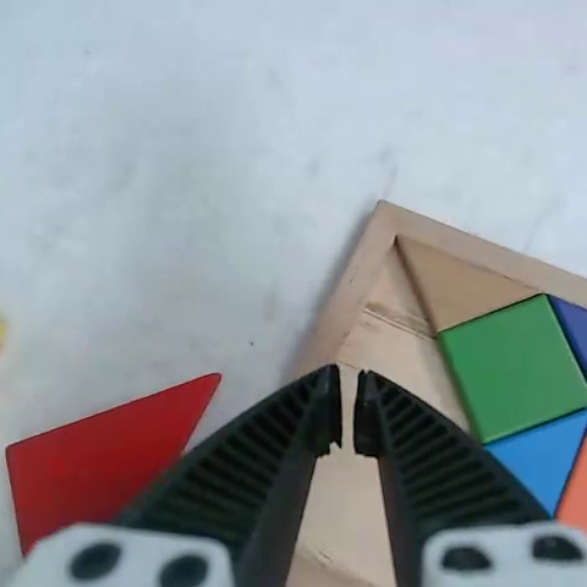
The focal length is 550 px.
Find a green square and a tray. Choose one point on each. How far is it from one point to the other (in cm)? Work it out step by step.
Green square: pixel (513, 363), depth ≈ 15.9 cm
Tray: pixel (373, 328), depth ≈ 17.1 cm
Offset across the image ≈ 4.1 cm
Depth offset = 17.1 - 15.9 = 1.2 cm
Distance = sqrt(offset across the image^2 + depth offset^2) = sqrt(4.1^2 + 1.2^2) = 4.3 cm
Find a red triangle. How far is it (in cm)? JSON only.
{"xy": [102, 472], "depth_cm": 16.2}
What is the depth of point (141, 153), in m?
0.19
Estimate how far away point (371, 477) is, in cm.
16.1
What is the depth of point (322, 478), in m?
0.16
